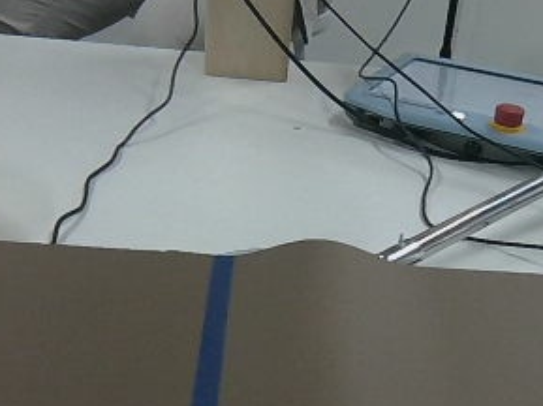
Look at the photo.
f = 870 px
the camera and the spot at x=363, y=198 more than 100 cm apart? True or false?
False.
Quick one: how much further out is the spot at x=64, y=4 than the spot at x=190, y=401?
99.4 cm.
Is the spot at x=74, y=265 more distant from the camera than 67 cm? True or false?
False.
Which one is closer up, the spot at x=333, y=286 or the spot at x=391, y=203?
The spot at x=333, y=286.
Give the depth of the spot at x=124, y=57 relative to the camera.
103.3 cm.
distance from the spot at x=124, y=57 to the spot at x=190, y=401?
75.5 cm.
